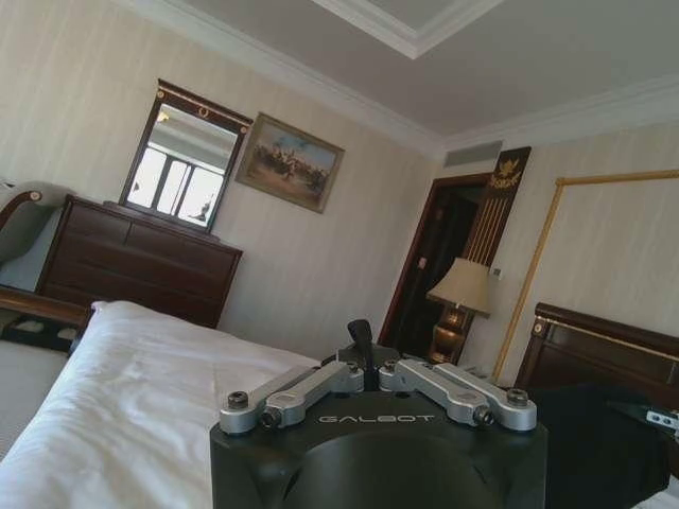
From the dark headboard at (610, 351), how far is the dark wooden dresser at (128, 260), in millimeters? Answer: around 2857 millimeters
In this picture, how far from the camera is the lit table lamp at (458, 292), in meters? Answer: around 2.649 meters
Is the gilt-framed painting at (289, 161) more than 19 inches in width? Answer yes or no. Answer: yes
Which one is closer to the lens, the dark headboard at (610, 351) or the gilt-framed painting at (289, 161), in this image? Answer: the dark headboard
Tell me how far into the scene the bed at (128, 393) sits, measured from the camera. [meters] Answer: around 0.880 meters
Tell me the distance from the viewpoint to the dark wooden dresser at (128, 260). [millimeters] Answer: around 2779 millimeters
